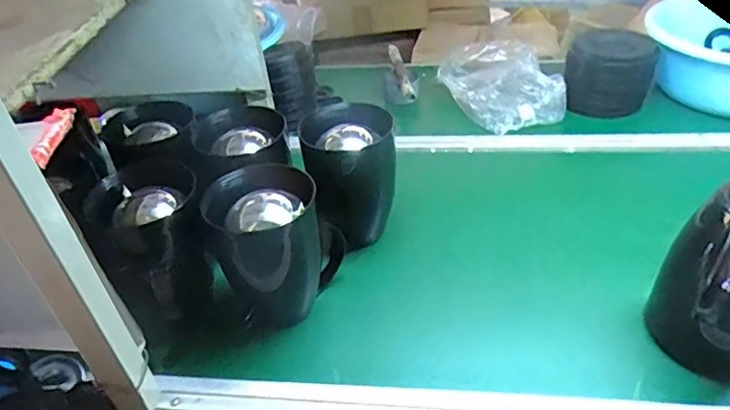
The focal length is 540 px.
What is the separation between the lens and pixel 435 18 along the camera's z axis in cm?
170.2

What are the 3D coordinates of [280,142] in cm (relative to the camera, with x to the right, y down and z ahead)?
(-11.6, -8.5, 74.6)

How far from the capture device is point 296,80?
1.067 metres

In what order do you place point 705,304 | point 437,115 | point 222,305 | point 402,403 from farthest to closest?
point 437,115
point 222,305
point 402,403
point 705,304

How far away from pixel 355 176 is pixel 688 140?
0.667 metres

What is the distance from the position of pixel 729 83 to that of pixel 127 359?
1.110m

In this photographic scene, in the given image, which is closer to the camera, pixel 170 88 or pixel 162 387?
pixel 162 387

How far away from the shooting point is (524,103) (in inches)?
41.05

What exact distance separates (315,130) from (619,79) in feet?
2.105

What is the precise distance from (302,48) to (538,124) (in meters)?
0.470

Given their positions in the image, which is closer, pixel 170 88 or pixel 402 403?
pixel 402 403

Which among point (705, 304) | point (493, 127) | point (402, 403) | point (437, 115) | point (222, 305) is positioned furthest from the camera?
point (437, 115)

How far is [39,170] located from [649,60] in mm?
1012

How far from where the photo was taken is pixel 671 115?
1073mm

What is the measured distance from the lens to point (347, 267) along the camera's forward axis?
30.47 inches

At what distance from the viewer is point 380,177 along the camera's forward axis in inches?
29.89

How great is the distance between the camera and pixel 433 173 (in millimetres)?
958

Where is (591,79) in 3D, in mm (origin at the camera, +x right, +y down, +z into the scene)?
(443, -246, 1064)

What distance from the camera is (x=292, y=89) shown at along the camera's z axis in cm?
105.4

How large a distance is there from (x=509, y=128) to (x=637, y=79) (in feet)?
0.880

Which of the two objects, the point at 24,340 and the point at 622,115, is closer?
the point at 24,340

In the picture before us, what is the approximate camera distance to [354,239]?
792 millimetres

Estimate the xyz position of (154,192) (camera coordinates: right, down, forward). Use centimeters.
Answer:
(-25.9, -1.6, 67.0)
